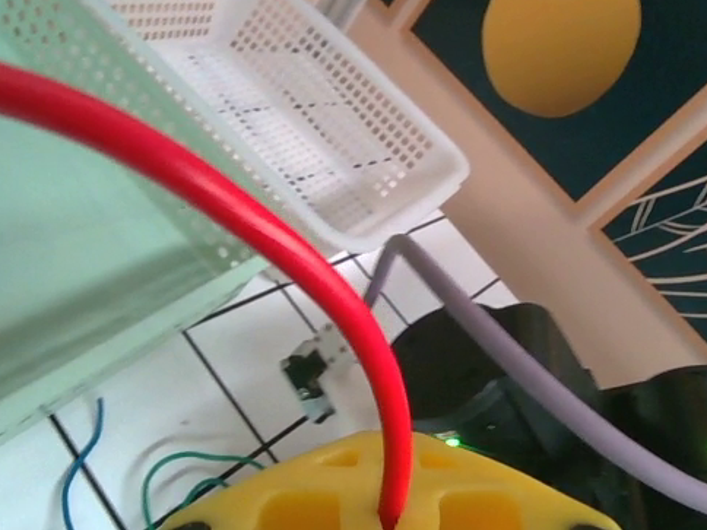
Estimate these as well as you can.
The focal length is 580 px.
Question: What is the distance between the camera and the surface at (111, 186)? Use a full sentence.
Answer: The surface at (111, 186) lies at roughly 44.9 cm from the camera.

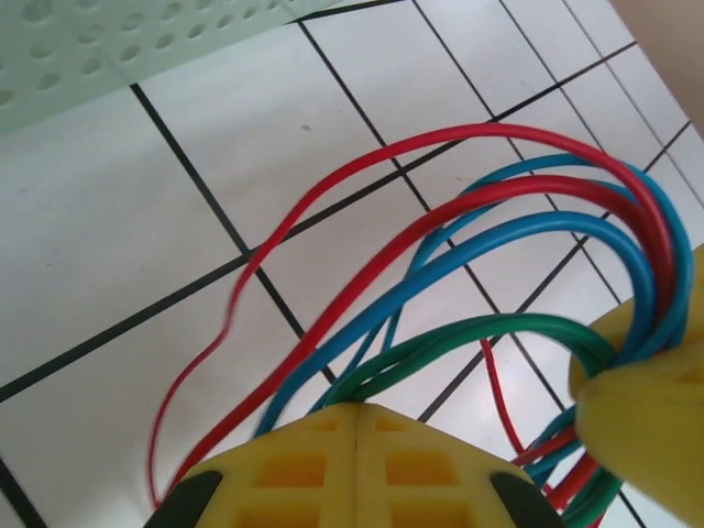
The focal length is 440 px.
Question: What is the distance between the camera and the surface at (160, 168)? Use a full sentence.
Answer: The surface at (160, 168) lies at roughly 17.1 cm from the camera.

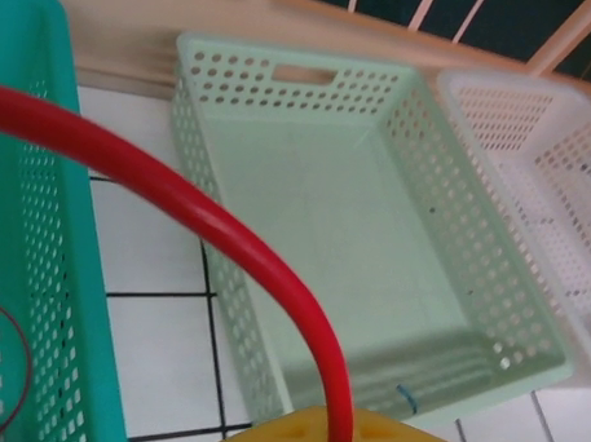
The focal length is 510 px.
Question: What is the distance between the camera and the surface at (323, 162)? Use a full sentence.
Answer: The surface at (323, 162) lies at roughly 51.6 cm from the camera.

